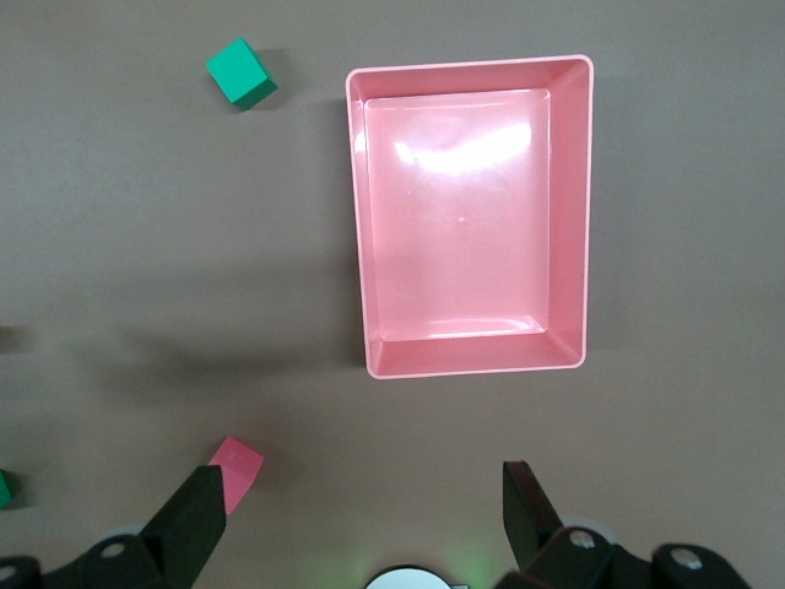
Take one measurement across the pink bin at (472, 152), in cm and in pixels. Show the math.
Actual size: about 32.2 cm
Edges: (468, 63), (487, 371)
Apparent size = sqrt((487 - 468)^2 + (371 - 63)^2) = 309 px
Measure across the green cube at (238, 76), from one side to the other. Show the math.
Actual size: about 5.0 cm
Edges: (222, 89), (260, 62)
Apparent size = sqrt((260 - 222)^2 + (89 - 62)^2) = 47 px
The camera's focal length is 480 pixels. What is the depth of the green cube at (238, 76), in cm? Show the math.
Depth = focal length * actual size / apparent size = 480 * 5.0 / 47 = 51.1 cm
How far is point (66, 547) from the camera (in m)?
0.699
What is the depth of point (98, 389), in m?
0.638
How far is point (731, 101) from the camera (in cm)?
54.7
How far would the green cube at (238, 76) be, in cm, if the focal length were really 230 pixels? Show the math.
Depth = focal length * actual size / apparent size = 230 * 5.0 / 47 = 24.5 cm
